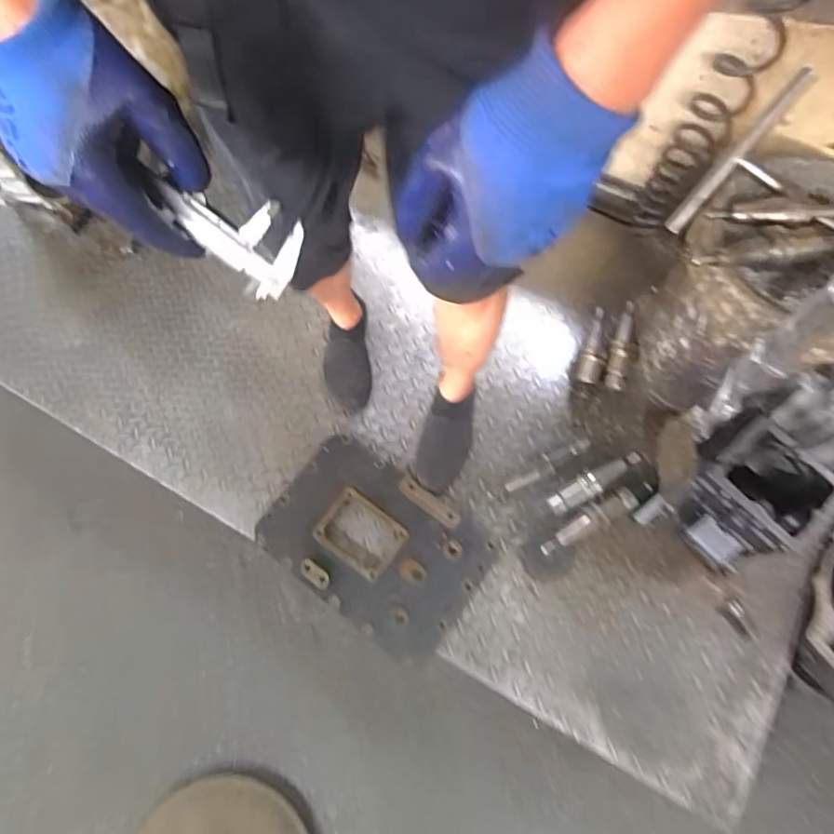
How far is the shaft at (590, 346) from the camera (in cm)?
111.6
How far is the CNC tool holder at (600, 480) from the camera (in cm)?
101.2
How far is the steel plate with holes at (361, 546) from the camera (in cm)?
98.7
